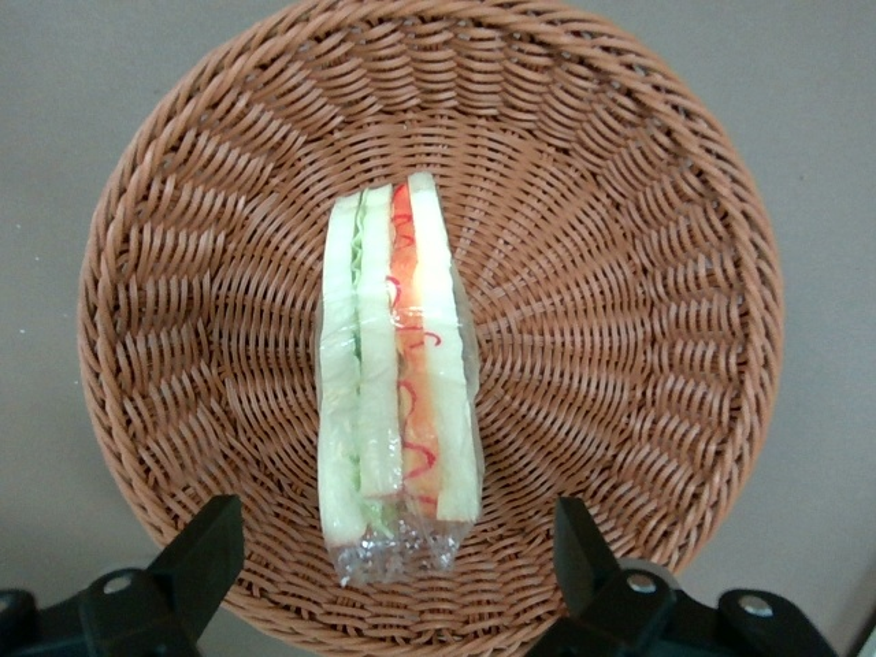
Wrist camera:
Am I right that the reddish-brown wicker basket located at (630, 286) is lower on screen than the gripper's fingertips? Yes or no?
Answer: No.
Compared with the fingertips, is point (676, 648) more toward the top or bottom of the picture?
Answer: Point (676, 648) is closer to the bottom edge than the fingertips.
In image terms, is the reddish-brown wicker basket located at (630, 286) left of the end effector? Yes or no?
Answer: No
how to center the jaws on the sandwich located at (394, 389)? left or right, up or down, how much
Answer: 0.3 centimetres left and 3.4 centimetres up, roughly.
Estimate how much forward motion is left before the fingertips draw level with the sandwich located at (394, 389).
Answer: Approx. 1.1 centimetres.
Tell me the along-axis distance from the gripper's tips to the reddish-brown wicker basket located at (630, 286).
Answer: 10.3 centimetres in the pointing direction.
